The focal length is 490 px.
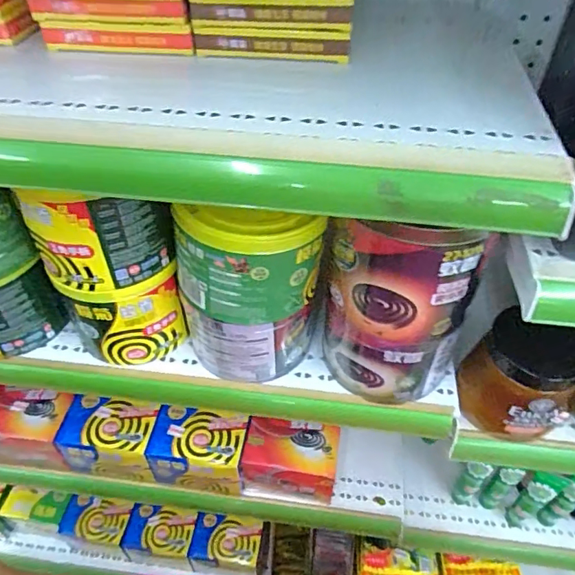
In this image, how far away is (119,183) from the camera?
0.32 metres

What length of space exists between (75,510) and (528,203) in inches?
41.35

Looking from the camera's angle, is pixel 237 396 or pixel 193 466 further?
pixel 193 466

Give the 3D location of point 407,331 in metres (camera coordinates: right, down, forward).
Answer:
(0.101, 0.037, 0.413)

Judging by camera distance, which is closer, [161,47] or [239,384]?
[161,47]

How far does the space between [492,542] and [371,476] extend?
203 mm

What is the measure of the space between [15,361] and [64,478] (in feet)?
1.09

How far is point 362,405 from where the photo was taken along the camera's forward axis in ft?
1.63

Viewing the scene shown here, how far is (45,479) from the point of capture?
2.551 feet

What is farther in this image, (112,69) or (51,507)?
(51,507)

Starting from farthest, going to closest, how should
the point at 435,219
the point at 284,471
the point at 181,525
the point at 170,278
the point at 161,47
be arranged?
the point at 181,525 > the point at 284,471 > the point at 170,278 > the point at 161,47 > the point at 435,219

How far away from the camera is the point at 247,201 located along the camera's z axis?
1.023ft

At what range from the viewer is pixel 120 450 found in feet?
2.26

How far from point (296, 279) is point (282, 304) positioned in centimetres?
2.7

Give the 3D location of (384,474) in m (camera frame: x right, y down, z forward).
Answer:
(0.157, 0.303, 0.795)

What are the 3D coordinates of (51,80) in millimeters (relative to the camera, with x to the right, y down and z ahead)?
(-217, -191, 451)

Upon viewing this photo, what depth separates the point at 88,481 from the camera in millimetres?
768

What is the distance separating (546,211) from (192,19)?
0.31 m

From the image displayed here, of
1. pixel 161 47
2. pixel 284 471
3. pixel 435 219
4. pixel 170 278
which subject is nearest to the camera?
pixel 435 219

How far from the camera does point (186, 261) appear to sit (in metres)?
0.42

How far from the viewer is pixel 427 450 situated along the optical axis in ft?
2.76

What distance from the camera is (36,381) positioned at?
0.53 meters

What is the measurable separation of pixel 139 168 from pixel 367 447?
0.66 metres
